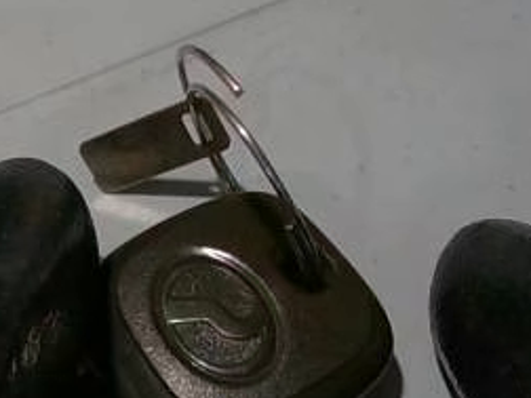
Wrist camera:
**Question:** What's the depth of the small metal tag in this frame? Roughly is fine.
**Answer:** 5 inches

